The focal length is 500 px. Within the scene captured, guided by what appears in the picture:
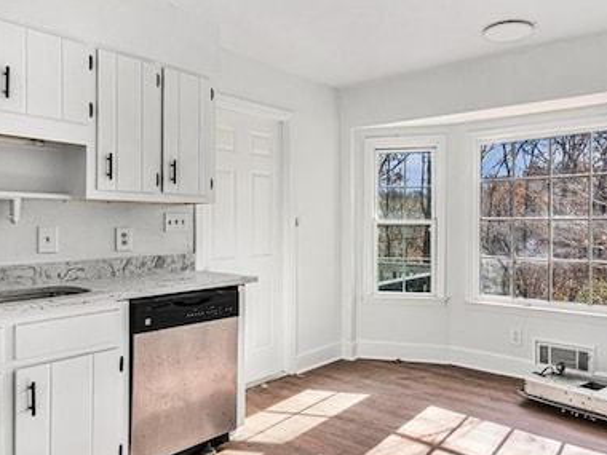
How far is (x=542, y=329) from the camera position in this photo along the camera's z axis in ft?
12.6

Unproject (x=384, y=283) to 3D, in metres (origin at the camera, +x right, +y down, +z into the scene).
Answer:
(0.77, 0.53, 4.66)

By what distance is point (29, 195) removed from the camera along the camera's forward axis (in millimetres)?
2443

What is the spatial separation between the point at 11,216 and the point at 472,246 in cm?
337

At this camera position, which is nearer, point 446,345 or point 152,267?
point 152,267

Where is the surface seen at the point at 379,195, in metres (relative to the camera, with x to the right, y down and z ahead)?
(0.73, -0.30, 4.68)

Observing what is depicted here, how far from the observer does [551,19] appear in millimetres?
2996

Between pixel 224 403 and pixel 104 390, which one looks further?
pixel 224 403

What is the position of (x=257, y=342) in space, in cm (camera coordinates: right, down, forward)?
(-35, 92, 404)

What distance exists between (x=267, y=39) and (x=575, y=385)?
3.22 meters

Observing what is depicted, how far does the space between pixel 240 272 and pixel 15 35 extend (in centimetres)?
212

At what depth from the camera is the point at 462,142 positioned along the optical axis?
170 inches

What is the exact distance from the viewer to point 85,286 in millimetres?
2654

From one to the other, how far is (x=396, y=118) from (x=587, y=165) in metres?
1.59

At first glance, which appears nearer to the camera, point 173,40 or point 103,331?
point 103,331

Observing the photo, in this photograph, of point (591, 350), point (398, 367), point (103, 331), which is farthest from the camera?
point (398, 367)

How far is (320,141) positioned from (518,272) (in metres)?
2.08

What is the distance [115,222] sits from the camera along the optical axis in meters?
2.99

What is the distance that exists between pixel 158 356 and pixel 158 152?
3.69 feet

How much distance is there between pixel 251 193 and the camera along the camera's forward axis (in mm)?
3996

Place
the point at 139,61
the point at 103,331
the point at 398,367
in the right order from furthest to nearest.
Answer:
the point at 398,367 → the point at 139,61 → the point at 103,331

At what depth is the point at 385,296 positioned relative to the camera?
4.60 m

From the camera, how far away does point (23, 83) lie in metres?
2.41
